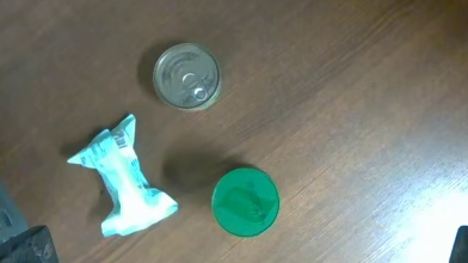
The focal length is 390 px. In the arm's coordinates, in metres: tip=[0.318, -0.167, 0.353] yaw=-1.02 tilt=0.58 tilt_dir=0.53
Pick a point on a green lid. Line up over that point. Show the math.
Green lid: at (247, 199)
Spot straight below the gripper: (252, 185)
Gap right in the picture ~ -0.004 m
Gap up in the picture ~ -0.012 m
Picture right, in the arm's axes = (cos(yaw), sin(yaw)) = (cos(-1.02), sin(-1.02)) = (0.523, -0.852)
Picture up, in the arm's axes = (-sin(yaw), cos(yaw)) = (0.852, 0.523)
Move = gap right * picture right + gap up * picture up = -0.004 * (0.523, -0.852) + (-0.012) * (0.852, 0.523) = (-0.012, -0.003) m
New position = tip + move = (0.318, -0.167) + (-0.012, -0.003) = (0.306, -0.170) m
Length of the move = sqrt((-0.012)**2 + (-0.003)**2) = 0.012 m
Lined up to begin with (within 0.02 m)? 0.012 < 0.02, so yes
